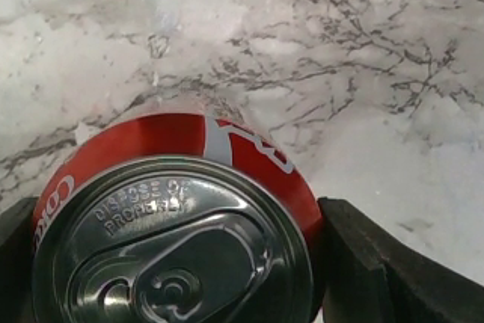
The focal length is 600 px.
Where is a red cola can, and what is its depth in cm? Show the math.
Pixel: (180, 224)
Endpoints: (35, 258), (315, 258)
Apparent size = 315 − 35 = 280 px
Real size ≈ 5.4 cm
Distance from the camera = focal length × real size / apparent size = 600 × 5.4 / 280 = 11.6 cm
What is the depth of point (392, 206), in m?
0.24
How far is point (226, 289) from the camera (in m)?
0.11
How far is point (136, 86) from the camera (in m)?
0.23
